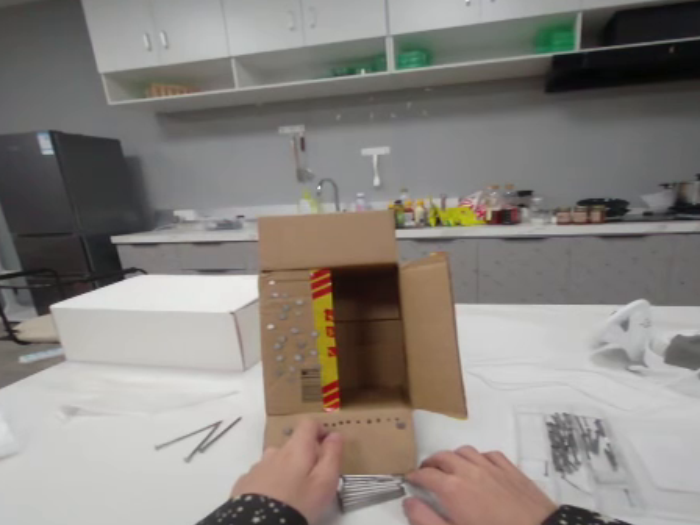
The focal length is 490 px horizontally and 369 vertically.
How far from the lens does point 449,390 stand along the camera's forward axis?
0.431m

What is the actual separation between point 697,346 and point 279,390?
20.25 inches

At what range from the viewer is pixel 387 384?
25.84 inches

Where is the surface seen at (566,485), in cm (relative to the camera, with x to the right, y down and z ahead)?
(19.1, 26.2, 41.0)

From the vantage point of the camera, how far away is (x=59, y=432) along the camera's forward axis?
0.571 metres

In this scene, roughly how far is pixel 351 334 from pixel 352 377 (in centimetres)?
8.0

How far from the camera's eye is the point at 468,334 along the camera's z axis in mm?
800

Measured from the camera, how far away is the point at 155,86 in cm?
281.7

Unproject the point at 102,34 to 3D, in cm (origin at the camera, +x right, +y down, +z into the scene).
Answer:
(-129.8, -158.3, 275.2)

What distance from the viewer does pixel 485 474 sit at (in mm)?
365

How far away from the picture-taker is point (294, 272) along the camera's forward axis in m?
0.519

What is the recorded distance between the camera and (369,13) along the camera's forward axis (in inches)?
91.15

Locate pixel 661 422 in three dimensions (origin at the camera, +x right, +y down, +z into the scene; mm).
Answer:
(342, 234, 511)

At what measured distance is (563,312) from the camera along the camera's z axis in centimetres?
88.4
